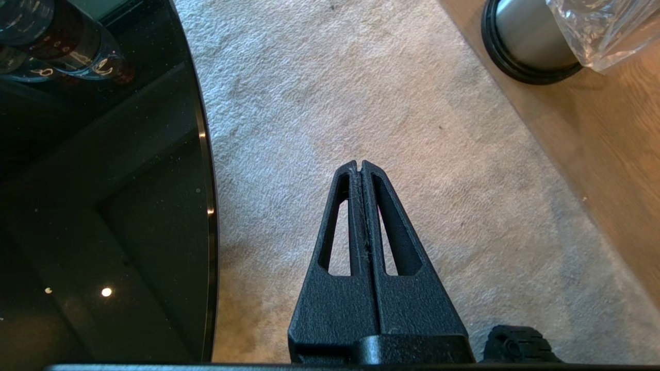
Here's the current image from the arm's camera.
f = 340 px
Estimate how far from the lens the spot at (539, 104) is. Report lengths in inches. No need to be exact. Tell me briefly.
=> About 26 in from the camera.
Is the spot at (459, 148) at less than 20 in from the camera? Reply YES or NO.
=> NO
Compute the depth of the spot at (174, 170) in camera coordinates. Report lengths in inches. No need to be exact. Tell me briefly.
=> It's roughly 8 in from the lens.
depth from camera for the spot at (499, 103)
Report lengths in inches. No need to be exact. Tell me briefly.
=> It's roughly 26 in from the lens.
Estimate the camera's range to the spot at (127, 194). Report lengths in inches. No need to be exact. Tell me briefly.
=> That's 8 in.
